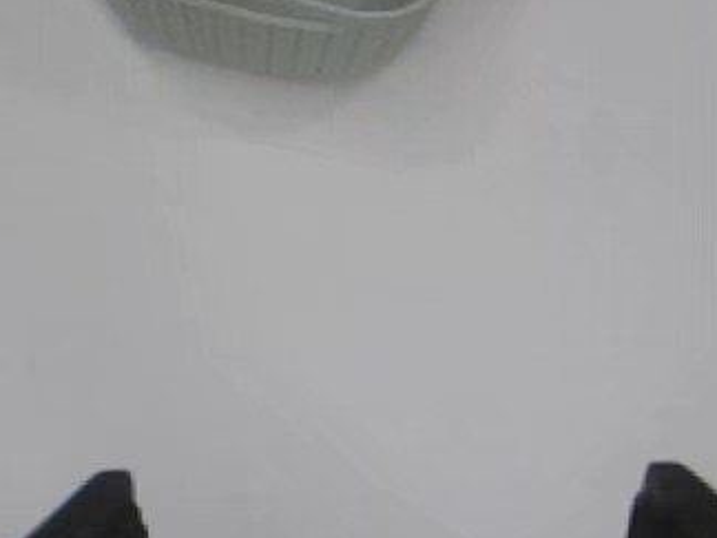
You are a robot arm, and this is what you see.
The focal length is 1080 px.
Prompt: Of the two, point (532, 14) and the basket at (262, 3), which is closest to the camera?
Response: the basket at (262, 3)

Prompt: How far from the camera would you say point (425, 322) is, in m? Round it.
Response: 0.46 meters

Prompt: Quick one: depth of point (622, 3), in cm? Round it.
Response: 51 centimeters

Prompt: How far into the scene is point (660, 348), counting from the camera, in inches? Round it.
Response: 19 inches

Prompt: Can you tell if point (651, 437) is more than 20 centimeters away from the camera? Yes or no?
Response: yes

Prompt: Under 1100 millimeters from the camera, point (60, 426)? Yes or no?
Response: yes

